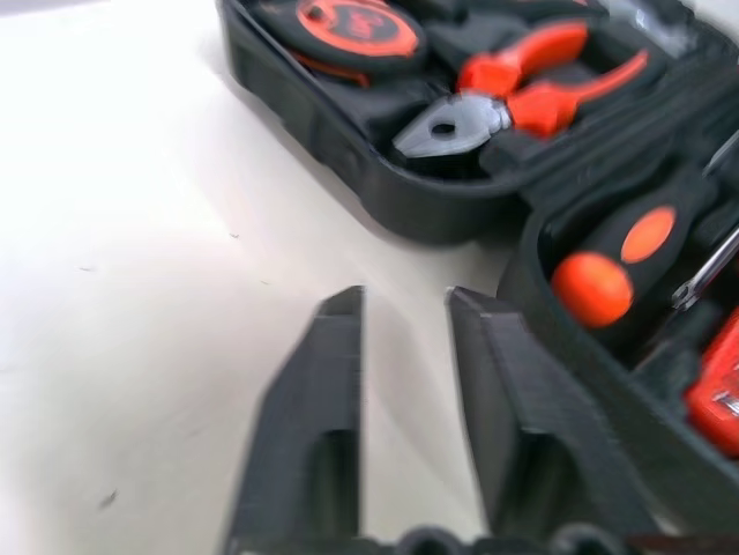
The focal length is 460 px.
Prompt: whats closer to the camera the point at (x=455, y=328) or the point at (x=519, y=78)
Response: the point at (x=455, y=328)

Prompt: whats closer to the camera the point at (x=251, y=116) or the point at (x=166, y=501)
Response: the point at (x=166, y=501)

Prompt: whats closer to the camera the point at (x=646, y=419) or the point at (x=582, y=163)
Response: the point at (x=646, y=419)

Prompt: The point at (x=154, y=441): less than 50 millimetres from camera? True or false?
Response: false

